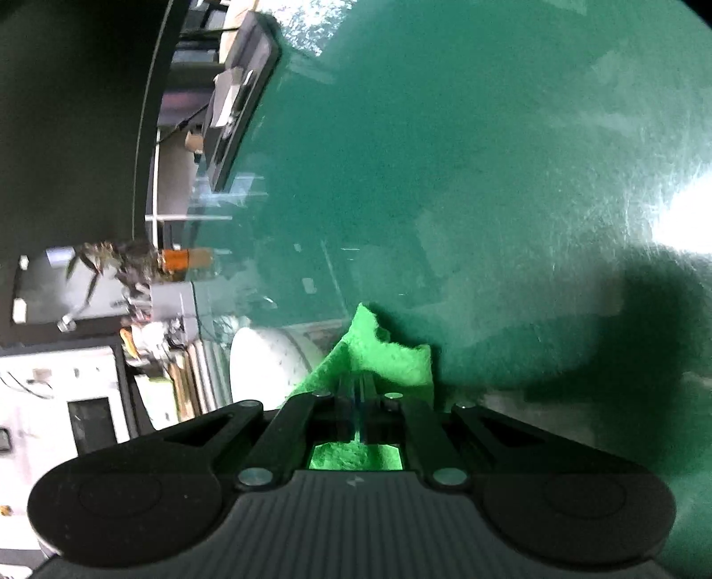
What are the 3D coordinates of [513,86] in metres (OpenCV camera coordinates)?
(0.064, -0.085, 0.099)

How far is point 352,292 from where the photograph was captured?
194 mm

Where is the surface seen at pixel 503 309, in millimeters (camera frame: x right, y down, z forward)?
(58, 3, 117)

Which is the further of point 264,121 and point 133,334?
point 133,334

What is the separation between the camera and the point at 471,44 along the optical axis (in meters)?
0.108

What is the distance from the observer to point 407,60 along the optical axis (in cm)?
13.9

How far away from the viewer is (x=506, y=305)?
0.382 feet

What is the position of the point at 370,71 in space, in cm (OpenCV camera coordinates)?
(1.0, -13.6, 16.2)

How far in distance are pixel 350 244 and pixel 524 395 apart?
0.125 meters

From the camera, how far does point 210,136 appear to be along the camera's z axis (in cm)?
40.2

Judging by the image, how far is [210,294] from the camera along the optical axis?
47.8 centimetres

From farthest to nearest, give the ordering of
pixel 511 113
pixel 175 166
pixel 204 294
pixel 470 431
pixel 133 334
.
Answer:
1. pixel 175 166
2. pixel 133 334
3. pixel 204 294
4. pixel 511 113
5. pixel 470 431

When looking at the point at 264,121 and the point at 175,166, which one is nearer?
the point at 264,121

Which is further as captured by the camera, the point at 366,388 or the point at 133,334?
the point at 133,334

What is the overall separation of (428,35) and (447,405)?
0.183m

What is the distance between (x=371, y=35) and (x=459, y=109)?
0.095m

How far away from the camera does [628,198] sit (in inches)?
2.90

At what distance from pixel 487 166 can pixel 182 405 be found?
592 mm

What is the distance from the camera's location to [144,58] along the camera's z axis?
211mm

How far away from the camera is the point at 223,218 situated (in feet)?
1.319

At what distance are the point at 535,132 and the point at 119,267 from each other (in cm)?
80.8

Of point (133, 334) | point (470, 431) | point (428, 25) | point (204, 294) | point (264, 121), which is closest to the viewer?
point (470, 431)
